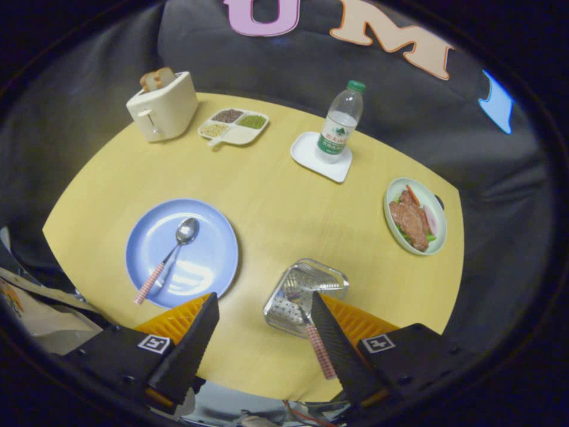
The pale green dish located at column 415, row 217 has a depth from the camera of 349 mm.
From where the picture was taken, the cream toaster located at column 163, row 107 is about 315 mm away.
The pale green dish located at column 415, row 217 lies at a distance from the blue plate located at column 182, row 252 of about 464 mm.
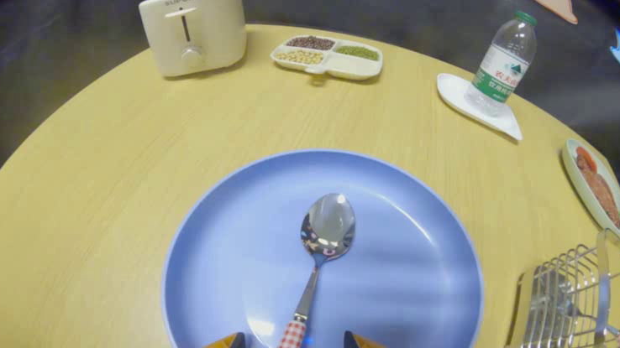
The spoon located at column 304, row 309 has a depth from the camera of 143 mm.
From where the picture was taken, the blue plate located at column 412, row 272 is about 174 mm away.
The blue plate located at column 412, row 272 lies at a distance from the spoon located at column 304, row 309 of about 84 mm.
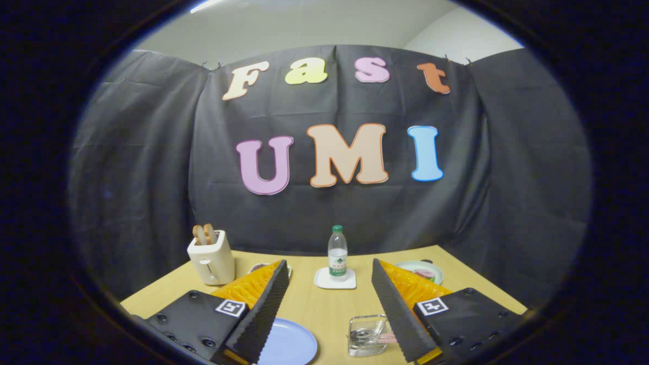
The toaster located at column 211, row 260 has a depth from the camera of 437 mm.
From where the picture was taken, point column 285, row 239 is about 828 mm away.
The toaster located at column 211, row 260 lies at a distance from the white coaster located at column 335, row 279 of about 413 mm.
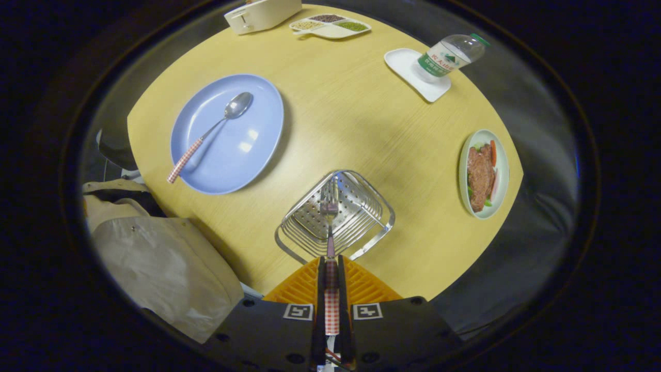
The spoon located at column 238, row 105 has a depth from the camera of 201 mm.
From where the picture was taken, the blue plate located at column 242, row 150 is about 220 mm away.
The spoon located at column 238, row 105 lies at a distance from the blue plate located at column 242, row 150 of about 87 mm.
